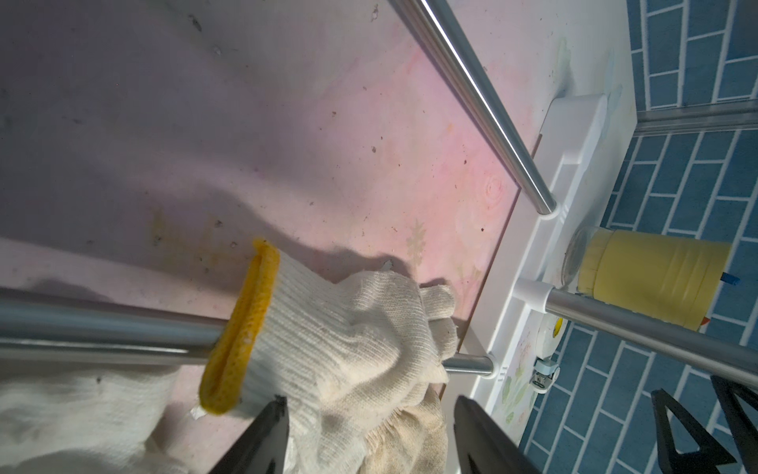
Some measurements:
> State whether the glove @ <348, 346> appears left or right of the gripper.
For the glove @ <348, 346>, it's left.
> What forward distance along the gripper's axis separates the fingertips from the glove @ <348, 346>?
Close to 1.2 inches.
